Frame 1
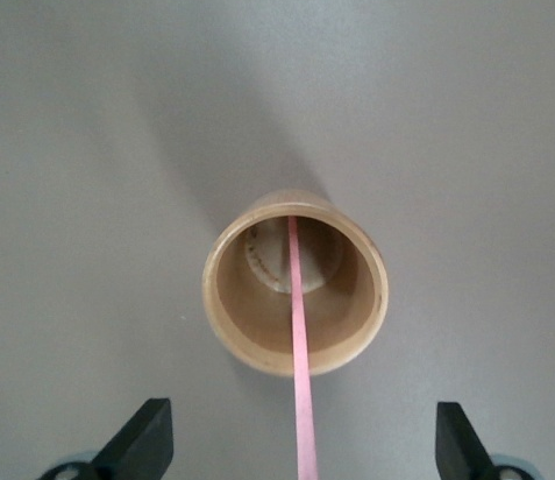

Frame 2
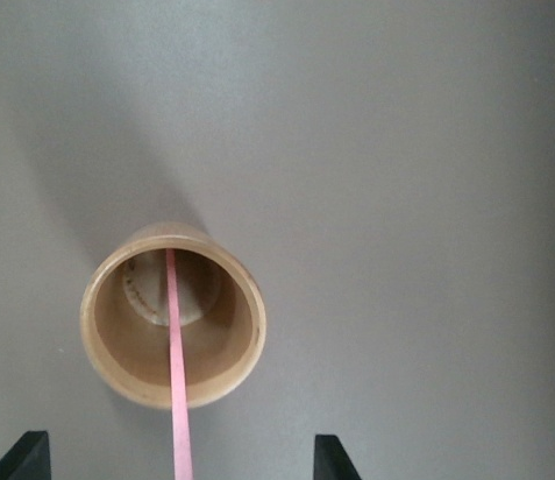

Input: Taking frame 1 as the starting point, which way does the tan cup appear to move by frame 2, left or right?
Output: left
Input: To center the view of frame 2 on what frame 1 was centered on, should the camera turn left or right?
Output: left
